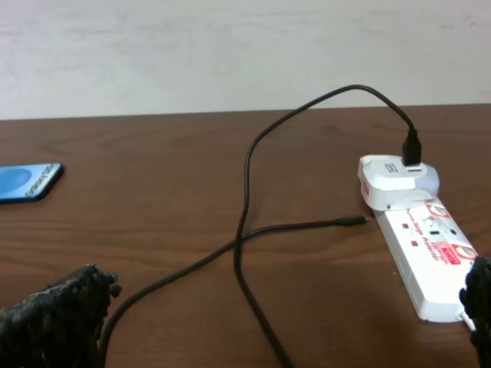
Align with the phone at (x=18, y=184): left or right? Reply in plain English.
To line up with the phone at (x=18, y=184), the gripper must shift left.
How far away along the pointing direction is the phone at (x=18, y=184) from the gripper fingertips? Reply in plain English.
Counting only the direction the gripper points, the phone at (x=18, y=184) is ahead of the jaw tips by 301 millimetres.
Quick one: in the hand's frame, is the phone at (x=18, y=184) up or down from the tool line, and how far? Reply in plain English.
In the end effector's frame, the vertical correction needed to align with the phone at (x=18, y=184) is 123 millimetres down.
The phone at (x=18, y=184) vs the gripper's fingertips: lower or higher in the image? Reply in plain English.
The phone at (x=18, y=184) is higher in the image.
